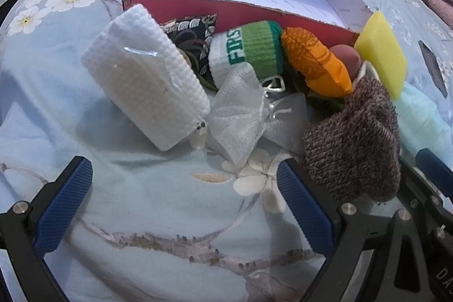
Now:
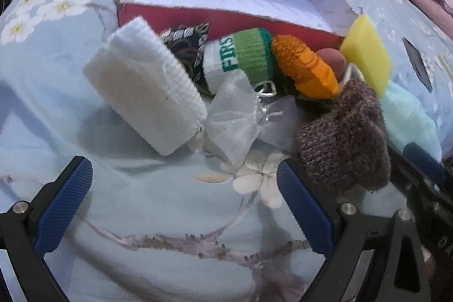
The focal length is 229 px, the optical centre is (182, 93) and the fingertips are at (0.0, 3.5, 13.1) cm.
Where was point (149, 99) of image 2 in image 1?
[149, 90]
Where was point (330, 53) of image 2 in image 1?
[344, 49]
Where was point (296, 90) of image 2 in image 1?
[307, 87]
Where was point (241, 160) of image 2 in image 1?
[245, 159]
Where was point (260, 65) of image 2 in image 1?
[268, 58]
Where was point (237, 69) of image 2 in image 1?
[244, 62]
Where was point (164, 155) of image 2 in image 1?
[163, 150]
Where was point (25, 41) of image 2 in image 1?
[32, 33]
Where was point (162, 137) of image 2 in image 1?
[161, 131]
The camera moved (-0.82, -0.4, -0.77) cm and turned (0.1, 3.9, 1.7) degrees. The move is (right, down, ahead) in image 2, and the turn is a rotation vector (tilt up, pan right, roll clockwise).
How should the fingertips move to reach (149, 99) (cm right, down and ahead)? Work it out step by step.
Same point in image 1: (149, 90)
Lens distortion: small
Corrected for the turn = (149, 90) rotated by (-0.1, -3.9, -1.7) degrees = (133, 92)
Disparity in x = 133 − 149 = -16 px
Pixels from centre = 133 − 182 = -49 px
Depth = (focal length × move right − pixels from centre × move ahead) / disparity = (229 × (-0.82) − (-49) × (-0.77)) / (-16) = (-187.78 − 37.73) / (-16) = -225.51 / (-16) = 14.1 cm
Right of the camera = (x − centre x) × depth / focal length = (149 − 182) × 14.1 / 229 = -2.0 cm
Down from the camera = (y − centre y) × depth / focal length = (99 − 93) × 14.1 / 229 = 0.4 cm
From the fingertips = (right, down, depth) − fingertips = (-2.0, 0.4, 14.1) − (0.0, 3.5, 13.1) = (-2.0, -3.1, 1.0) cm
Would closing now pinch that exact spot? no
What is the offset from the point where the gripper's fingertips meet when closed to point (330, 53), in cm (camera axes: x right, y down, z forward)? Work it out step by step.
Same point in image 1: (344, 49)
Lens distortion: too large to triangulate
Depth ≈ 16.9 cm
Right of the camera ≈ 13.1 cm
Down from the camera ≈ -3.6 cm
From the fingertips = (right, down, depth) − fingertips = (13.1, -3.6, 16.9) − (0.0, 3.5, 13.1) = (13.1, -7.1, 3.8) cm
Would closing now pinch that exact spot? no
